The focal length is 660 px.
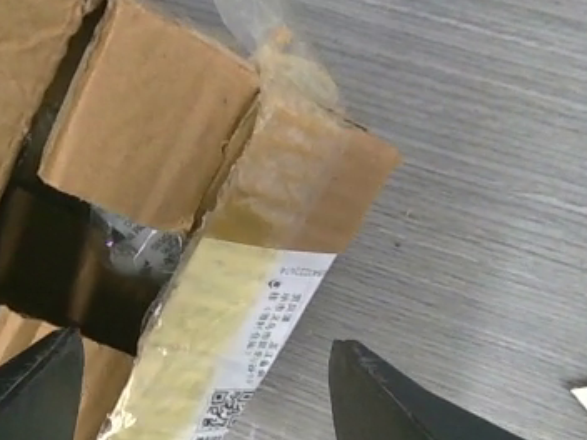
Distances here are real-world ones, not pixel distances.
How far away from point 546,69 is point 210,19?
0.420 feet

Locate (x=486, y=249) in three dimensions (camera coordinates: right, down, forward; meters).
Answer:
(0.071, 0.011, 0.253)

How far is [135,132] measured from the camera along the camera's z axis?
0.13m

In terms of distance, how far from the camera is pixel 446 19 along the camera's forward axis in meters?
0.26

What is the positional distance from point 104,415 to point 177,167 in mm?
67

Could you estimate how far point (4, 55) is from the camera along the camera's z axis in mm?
116

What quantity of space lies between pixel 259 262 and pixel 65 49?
66 millimetres

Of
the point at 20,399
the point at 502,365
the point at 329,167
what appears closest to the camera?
the point at 20,399

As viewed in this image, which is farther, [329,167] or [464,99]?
[464,99]

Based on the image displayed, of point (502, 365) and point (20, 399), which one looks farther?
point (502, 365)

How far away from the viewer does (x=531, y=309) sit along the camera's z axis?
0.25 m

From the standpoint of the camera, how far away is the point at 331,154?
0.511ft

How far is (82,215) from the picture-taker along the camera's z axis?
0.524ft

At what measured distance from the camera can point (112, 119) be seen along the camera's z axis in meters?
0.13

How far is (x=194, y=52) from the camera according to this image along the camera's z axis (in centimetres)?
13.6

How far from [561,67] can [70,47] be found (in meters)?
0.19

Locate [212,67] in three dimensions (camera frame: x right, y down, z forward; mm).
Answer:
(-17, -32, 139)

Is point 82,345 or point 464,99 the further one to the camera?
point 464,99

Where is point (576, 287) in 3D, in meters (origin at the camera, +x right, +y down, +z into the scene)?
(0.102, 0.025, 0.250)

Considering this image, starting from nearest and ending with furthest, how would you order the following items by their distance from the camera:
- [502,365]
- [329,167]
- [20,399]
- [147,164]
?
[20,399] < [147,164] < [329,167] < [502,365]

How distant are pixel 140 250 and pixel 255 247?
1.24 inches

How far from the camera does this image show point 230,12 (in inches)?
10.49

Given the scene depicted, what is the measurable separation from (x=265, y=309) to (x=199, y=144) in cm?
5.0
